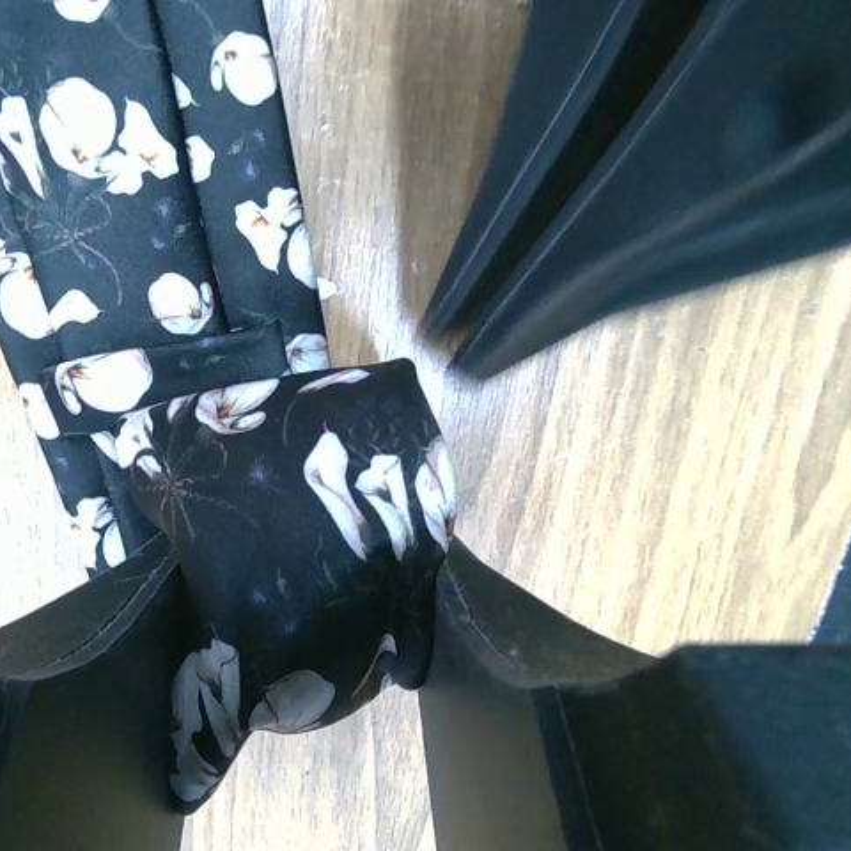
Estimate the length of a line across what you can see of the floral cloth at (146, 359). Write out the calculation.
Real size ≈ 6.5 cm
Edges: (25, 408), (320, 290)
Size in pixels = sqrt((320 - 25)^2 + (408 - 290)^2) = 318 px
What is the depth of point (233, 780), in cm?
18.4
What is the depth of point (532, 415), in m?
0.16
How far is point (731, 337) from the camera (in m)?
0.16
